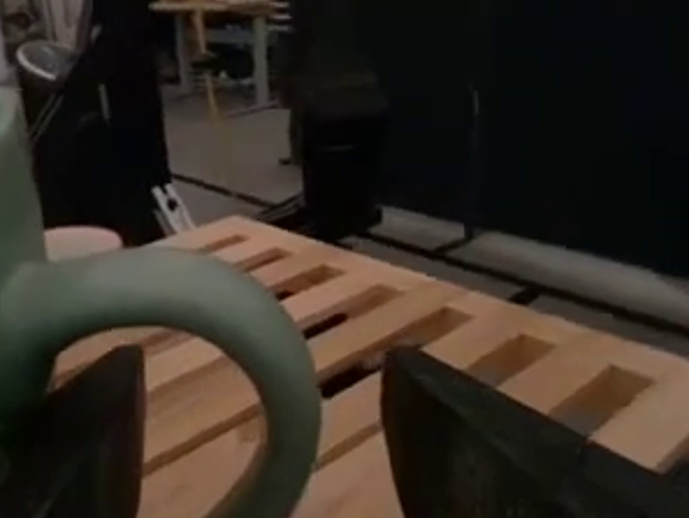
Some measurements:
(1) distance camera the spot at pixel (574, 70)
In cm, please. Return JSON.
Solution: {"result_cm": 298.5}
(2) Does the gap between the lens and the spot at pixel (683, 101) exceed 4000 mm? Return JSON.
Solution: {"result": false}
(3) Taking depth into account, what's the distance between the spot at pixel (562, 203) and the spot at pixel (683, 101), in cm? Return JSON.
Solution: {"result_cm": 57.3}
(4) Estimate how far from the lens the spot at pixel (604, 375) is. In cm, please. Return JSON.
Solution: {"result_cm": 22.1}
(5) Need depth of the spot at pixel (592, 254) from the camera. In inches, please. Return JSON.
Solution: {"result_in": 124.9}
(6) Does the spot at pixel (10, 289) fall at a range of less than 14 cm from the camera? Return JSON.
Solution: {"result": true}
